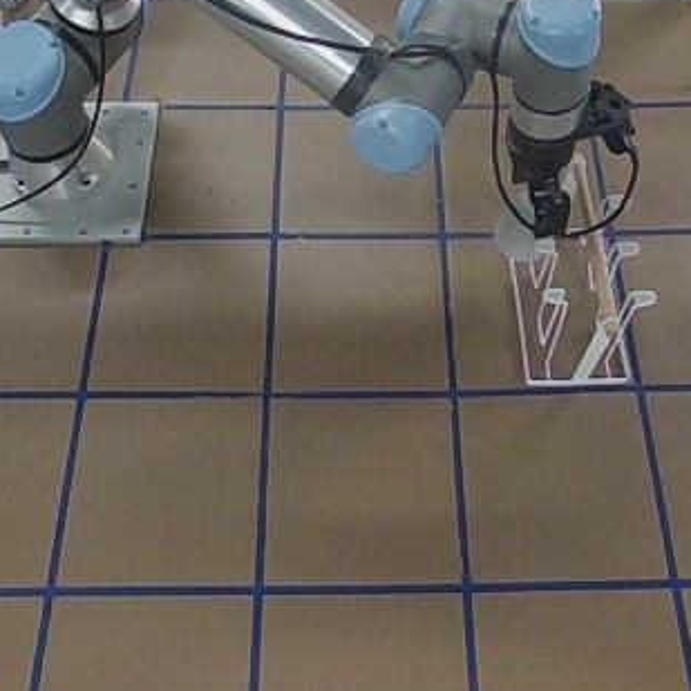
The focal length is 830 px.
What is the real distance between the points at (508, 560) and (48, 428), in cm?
58.8
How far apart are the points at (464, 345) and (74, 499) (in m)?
0.524
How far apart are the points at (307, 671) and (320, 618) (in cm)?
5.6
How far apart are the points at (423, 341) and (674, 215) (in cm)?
41.7
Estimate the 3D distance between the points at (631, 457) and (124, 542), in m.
0.621
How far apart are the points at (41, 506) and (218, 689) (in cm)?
30.2
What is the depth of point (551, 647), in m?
0.912
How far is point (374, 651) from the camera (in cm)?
91.1
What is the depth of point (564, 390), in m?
1.060
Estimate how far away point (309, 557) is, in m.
0.960
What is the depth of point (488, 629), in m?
0.922
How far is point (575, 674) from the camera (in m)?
0.899
